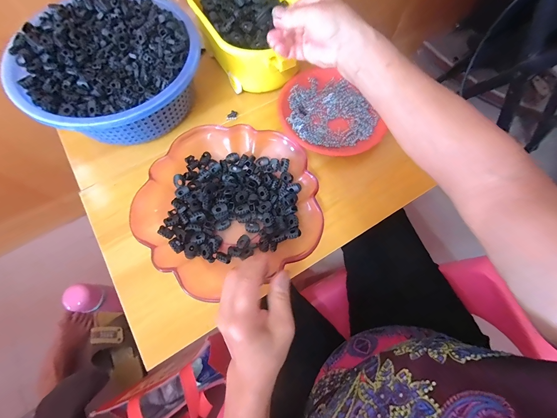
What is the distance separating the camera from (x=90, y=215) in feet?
1.32

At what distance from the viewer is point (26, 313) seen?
2.869 feet

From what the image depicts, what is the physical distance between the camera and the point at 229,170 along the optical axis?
0.42m

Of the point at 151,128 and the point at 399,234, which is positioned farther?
the point at 399,234

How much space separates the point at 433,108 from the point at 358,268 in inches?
14.04

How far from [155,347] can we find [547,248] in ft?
1.44

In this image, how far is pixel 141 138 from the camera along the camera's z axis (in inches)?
16.43

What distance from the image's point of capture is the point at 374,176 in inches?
16.54

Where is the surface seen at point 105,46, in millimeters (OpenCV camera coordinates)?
(-267, -251, 397)

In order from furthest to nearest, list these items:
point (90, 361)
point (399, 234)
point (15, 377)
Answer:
point (15, 377) > point (90, 361) > point (399, 234)

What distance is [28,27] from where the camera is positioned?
38.8cm

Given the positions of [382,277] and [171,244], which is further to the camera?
[382,277]

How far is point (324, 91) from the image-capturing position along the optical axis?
493mm

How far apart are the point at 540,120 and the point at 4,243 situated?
6.821ft

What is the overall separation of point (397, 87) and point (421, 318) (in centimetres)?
41.9

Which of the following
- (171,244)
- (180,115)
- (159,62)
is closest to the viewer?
(171,244)

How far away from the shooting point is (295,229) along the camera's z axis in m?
0.36

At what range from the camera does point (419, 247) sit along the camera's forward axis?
1.612 ft

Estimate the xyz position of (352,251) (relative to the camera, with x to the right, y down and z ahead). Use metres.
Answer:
(0.157, 0.090, 0.546)

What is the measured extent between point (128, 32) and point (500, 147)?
0.52 meters

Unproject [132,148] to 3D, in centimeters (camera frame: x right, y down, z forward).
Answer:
(-25.5, -10.5, 44.9)

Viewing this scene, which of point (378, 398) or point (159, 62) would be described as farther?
point (159, 62)

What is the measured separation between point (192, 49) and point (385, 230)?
468mm
